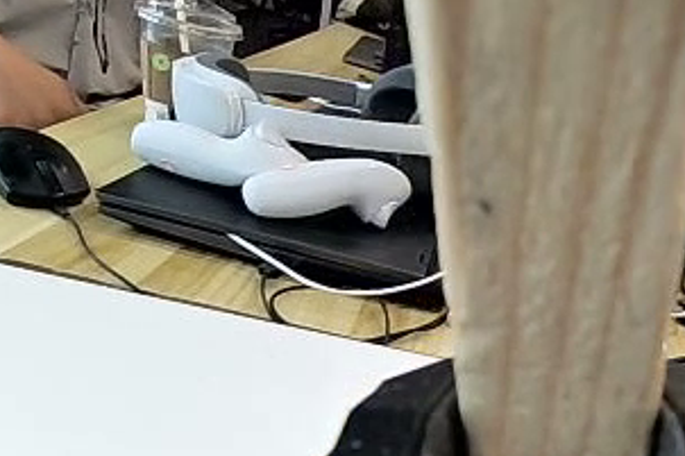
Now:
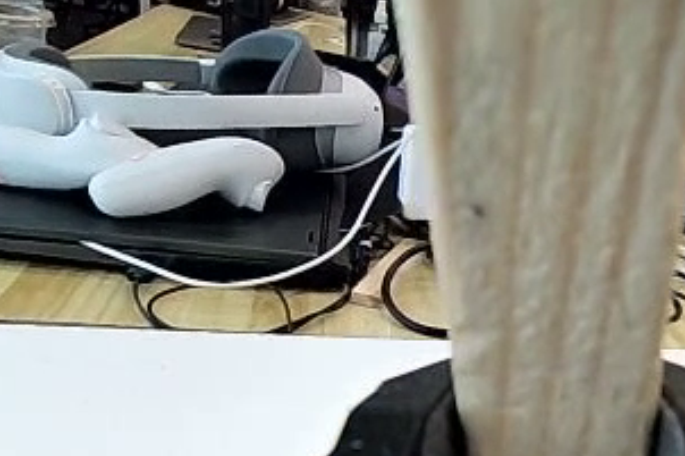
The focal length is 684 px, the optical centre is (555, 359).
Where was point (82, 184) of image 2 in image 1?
[237, 183]
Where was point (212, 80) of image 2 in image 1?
[365, 102]
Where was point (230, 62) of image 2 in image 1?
[383, 89]
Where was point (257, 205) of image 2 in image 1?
[381, 222]
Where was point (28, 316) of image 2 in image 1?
[171, 292]
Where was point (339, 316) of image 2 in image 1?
[432, 335]
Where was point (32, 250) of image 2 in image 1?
[186, 235]
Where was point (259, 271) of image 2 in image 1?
[371, 283]
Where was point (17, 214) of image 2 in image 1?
[179, 202]
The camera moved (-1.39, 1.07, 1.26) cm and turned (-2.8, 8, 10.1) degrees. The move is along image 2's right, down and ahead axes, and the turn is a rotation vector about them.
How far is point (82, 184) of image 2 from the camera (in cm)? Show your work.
Same point in image 1: (237, 183)
Lens distortion: small
Corrected for the turn = (237, 183) rotated by (2.8, -8, -10.1) degrees = (75, 204)
Shift in y = 204 - 184 = 20 px
Pixels from centre = 204 - 359 = -155 px
Depth = (focal length × move down - pixels from centre × move ahead) / shift = (684 × 1.07 - (-155) × 1.26) / 20 = (731.88 - (-195.3)) / 20 = 927.18 / 20 = 46.4 cm
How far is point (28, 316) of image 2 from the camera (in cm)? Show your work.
Same point in image 1: (171, 292)
Lens distortion: small
Corrected for the turn = (171, 292) rotated by (2.8, -8, -10.1) degrees = (23, 335)
Shift in y = 335 - 316 = 19 px
Pixels from centre = 335 - 359 = -24 px
Depth = (focal length × move down - pixels from centre × move ahead) / shift = (684 × 1.07 - (-24) × 1.26) / 19 = (731.88 - (-30.24)) / 19 = 762.12 / 19 = 40.1 cm
